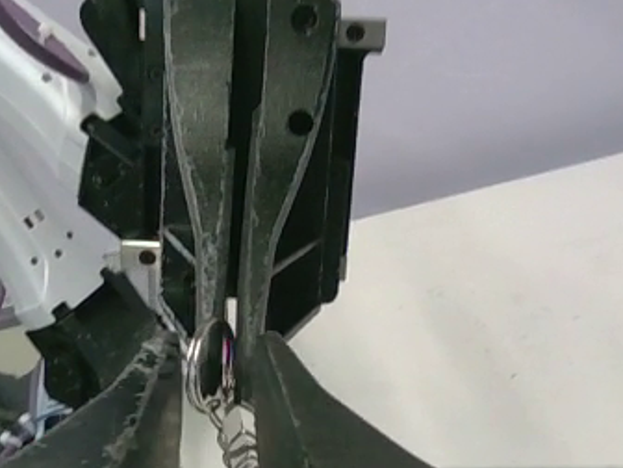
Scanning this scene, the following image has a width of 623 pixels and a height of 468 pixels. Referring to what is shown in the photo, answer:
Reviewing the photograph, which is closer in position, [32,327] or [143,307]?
[32,327]

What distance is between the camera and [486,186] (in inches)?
36.11

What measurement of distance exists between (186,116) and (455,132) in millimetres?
704

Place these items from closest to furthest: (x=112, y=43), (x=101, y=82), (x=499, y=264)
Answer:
1. (x=112, y=43)
2. (x=101, y=82)
3. (x=499, y=264)

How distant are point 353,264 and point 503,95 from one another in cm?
28.1

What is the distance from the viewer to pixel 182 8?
0.697ft

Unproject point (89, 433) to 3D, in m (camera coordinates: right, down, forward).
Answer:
(-0.028, 0.025, 0.087)

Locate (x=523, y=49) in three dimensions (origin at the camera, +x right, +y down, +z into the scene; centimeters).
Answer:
(23.3, -20.4, 84.0)

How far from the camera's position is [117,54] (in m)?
0.322

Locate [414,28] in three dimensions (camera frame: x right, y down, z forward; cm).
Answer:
(10.8, -22.0, 80.2)

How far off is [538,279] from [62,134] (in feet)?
1.550

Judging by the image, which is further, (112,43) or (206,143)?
(112,43)

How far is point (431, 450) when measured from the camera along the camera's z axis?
53.2 centimetres

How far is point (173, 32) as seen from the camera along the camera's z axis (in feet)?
0.696

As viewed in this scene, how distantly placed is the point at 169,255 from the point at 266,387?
108 millimetres

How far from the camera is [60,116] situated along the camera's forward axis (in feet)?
1.197

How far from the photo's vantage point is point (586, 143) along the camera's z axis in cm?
92.0

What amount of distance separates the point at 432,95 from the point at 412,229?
163 mm

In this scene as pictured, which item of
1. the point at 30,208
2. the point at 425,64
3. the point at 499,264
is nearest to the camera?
the point at 30,208

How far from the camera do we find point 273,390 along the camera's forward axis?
0.379 ft

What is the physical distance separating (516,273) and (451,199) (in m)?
0.157

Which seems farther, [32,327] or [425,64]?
[425,64]

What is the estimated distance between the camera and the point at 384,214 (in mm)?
827
